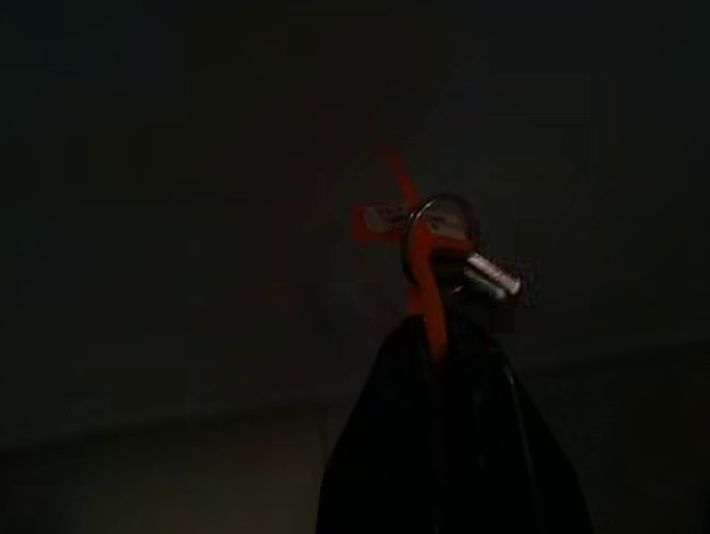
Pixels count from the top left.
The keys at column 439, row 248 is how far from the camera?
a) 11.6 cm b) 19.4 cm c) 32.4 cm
a) 11.6 cm

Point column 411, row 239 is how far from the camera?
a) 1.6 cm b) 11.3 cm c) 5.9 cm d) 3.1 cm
b) 11.3 cm

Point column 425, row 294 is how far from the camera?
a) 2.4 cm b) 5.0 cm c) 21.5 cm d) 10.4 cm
d) 10.4 cm

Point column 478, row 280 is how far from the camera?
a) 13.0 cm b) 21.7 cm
a) 13.0 cm

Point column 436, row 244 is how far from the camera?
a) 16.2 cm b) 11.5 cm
b) 11.5 cm

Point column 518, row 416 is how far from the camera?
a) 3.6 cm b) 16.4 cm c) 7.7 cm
c) 7.7 cm

